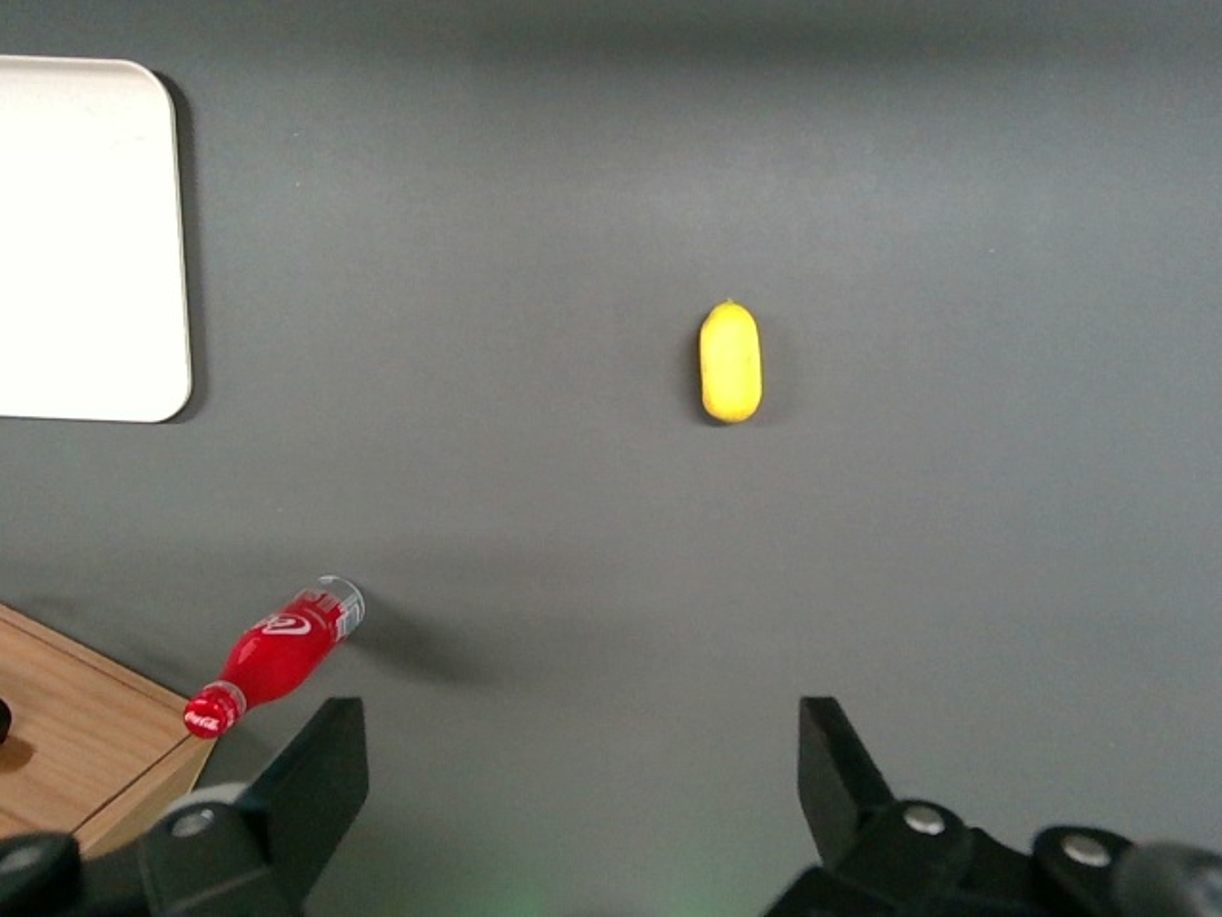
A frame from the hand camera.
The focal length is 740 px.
Query: Set the gripper width for the bottle at [277, 654]: how wide is it?
A) 11 centimetres
B) 5 centimetres
Result: B) 5 centimetres
Query: What's the distance from my viewpoint to the bottle at [277, 654]?
A) 50 centimetres
B) 11 centimetres
C) 24 centimetres
Result: A) 50 centimetres
